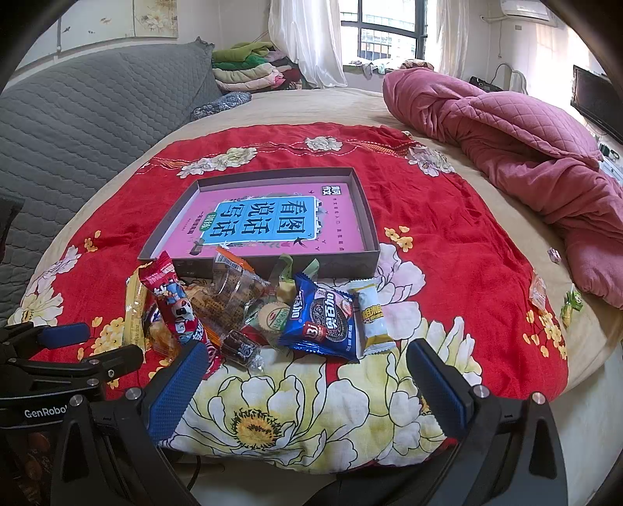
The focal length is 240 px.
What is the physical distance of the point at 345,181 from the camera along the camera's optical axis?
0.410m

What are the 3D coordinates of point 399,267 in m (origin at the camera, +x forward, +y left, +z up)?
(0.269, -0.107, 0.006)

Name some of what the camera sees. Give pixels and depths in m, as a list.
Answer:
- book [257,221]: 0.342 m
- box [371,230]: 0.284 m

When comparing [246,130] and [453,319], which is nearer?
[453,319]

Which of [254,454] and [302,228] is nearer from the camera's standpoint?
[254,454]

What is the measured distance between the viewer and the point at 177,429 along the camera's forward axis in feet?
0.518

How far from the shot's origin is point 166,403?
6.7 cm

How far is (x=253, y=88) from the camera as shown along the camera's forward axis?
1.430 m

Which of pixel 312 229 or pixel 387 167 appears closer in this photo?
pixel 312 229

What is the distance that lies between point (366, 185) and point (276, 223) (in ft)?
0.616

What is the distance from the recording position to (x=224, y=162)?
1.657 ft

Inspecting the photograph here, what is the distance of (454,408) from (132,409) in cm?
11.0

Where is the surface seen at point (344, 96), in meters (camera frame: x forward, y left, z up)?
(1.143, -0.212, 1.058)

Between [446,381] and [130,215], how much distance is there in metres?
0.541

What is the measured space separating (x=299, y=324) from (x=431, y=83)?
0.852m

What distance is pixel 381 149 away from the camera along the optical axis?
518mm

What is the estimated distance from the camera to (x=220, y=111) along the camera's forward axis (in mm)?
1056

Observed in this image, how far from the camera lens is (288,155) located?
494 mm
